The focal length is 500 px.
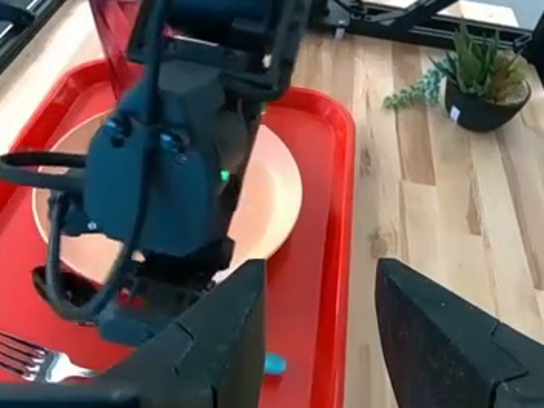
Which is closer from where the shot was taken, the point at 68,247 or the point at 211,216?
the point at 211,216

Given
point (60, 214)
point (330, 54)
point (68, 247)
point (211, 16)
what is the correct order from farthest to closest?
point (330, 54) → point (68, 247) → point (60, 214) → point (211, 16)

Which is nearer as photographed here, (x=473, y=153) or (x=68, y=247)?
(x=68, y=247)

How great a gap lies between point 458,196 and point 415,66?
0.830 feet

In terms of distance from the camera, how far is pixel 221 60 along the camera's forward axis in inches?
9.77

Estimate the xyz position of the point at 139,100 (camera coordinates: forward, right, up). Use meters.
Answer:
(0.205, -0.054, 0.042)

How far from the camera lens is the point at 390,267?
0.101 m

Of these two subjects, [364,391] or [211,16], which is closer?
[211,16]

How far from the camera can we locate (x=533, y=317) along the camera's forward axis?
1.513 feet

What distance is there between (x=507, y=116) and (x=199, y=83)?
0.505m

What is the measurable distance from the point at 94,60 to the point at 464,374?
639 mm

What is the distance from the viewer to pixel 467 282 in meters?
0.481

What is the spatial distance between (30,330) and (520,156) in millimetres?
568

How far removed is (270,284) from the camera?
0.459 meters

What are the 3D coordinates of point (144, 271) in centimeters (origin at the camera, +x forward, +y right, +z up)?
(29.4, -7.5, -3.9)

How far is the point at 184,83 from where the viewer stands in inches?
8.37

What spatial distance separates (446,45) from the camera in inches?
29.78

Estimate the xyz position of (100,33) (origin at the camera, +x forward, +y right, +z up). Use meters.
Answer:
(0.500, -0.171, 0.172)

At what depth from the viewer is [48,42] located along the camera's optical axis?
67.3cm

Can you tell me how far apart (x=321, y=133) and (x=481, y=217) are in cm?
20.7

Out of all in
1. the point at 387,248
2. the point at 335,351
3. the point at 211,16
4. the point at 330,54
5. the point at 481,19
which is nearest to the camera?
the point at 211,16

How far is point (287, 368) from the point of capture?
406mm

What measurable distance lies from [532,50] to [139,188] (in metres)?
0.717
